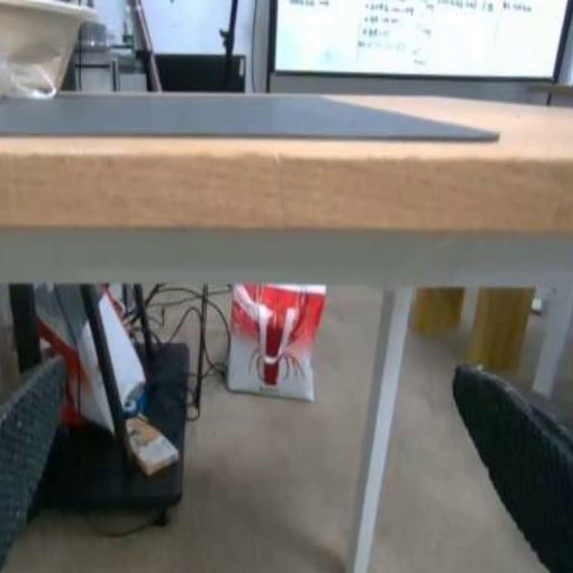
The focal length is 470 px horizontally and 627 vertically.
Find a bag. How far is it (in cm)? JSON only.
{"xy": [275, 318], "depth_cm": 149.0}
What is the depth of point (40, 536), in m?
1.09
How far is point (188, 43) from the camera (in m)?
2.53
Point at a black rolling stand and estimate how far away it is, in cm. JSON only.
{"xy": [94, 474], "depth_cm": 114.3}
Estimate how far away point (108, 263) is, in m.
0.19
